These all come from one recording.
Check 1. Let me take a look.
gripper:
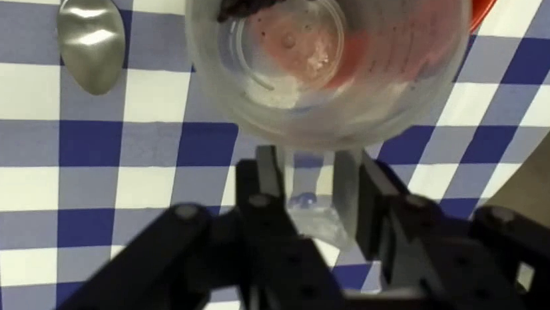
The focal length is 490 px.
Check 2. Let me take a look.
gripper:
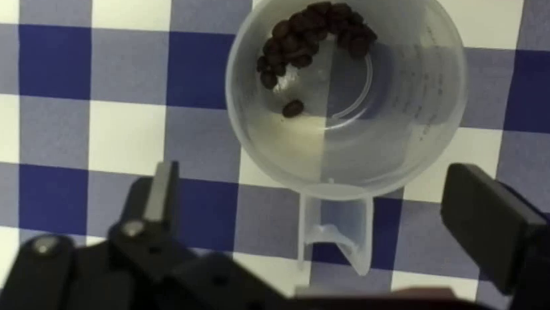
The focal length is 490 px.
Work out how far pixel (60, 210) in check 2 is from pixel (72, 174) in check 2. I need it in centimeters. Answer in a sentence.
I get 2.5 cm.

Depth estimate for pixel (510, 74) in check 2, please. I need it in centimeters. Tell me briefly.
26.0 cm or so.

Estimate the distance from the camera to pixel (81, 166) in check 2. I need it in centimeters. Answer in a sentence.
The depth is 28.1 cm.

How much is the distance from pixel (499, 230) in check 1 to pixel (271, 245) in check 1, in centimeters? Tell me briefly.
Somewhere around 5.8 cm.

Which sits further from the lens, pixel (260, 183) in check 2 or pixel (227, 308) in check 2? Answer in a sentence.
Pixel (260, 183) in check 2 is the more distant one.

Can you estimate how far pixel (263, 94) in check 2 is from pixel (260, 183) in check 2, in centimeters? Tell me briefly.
Close to 5.1 cm.

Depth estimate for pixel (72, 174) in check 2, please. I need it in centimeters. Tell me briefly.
Roughly 28.2 cm.

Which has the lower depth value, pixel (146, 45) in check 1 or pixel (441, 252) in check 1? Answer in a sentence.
I'd say pixel (441, 252) in check 1.

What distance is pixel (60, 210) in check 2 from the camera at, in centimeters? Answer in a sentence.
It's roughly 28.7 cm from the lens.

